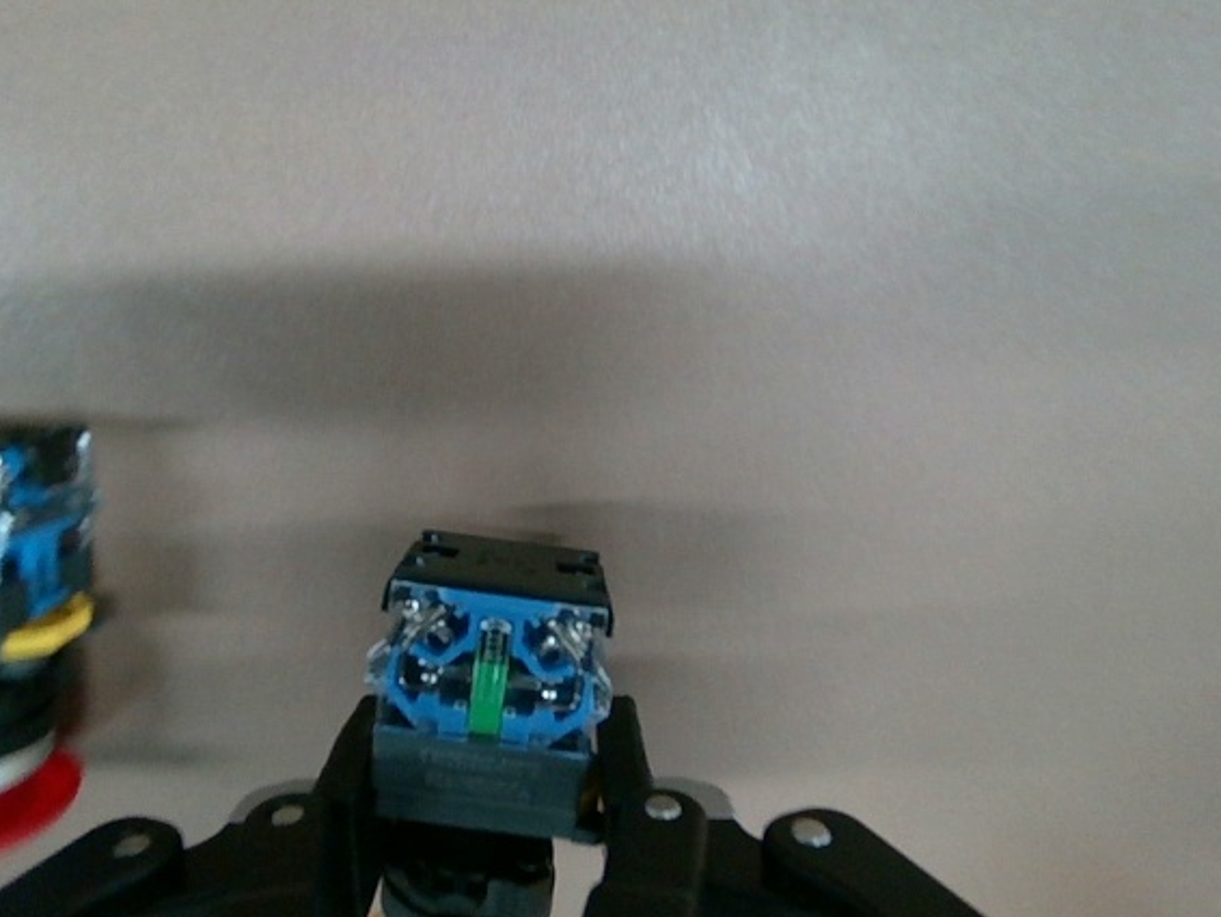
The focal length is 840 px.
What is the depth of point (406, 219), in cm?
15.9
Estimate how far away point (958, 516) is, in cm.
16.9
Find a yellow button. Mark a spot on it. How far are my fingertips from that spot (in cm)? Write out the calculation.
Where the fingertips would meet: pixel (496, 738), depth ≈ 16.4 cm
Yellow button: pixel (48, 631), depth ≈ 15.8 cm
Forward = object depth − fingertip depth = 15.8 − 16.4 = -0.6 cm
Right of the fingertips ≈ -8.5 cm
Down from the fingertips ≈ -2.2 cm
Total distance = √(forward² + right² + down²) = √((-0.6)² + (-8.5)² + (-2.2)²) = 8.8 cm
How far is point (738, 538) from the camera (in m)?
0.172
